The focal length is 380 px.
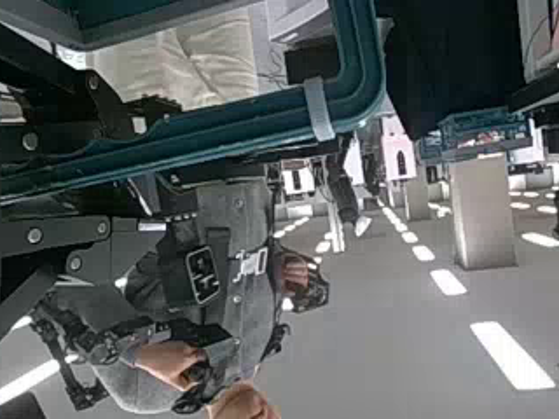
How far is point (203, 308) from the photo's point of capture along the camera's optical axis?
0.851 meters

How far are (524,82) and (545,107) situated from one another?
0.260 m

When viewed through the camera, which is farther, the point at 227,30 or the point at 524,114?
the point at 524,114

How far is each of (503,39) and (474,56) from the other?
0.171 metres

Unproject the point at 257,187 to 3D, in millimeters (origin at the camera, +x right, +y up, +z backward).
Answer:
(-48, 50, -891)

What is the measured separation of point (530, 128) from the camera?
2.027 m

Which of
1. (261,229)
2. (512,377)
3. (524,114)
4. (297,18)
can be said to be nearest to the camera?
(261,229)

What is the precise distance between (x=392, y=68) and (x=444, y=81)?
89.4cm

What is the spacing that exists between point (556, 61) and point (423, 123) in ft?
3.390

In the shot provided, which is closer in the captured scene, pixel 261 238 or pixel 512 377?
pixel 261 238

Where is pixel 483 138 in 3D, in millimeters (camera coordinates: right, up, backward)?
(1196, 418, -2119)

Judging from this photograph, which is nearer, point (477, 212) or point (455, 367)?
point (455, 367)

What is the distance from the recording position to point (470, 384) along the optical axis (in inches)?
115.84

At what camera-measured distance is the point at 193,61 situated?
0.891 meters

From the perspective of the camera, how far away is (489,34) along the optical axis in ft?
6.607

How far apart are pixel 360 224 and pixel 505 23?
1.591 m

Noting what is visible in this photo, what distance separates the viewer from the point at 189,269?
34.1 centimetres

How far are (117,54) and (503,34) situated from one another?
207.6 centimetres

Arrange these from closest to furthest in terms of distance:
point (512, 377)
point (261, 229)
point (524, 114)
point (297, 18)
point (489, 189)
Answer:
point (261, 229) → point (297, 18) → point (524, 114) → point (512, 377) → point (489, 189)

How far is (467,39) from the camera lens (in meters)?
2.070

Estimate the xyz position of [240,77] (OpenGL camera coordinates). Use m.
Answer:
(-0.094, 0.323, -0.944)

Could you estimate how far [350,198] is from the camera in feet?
8.783

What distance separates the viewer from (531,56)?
183.1 cm
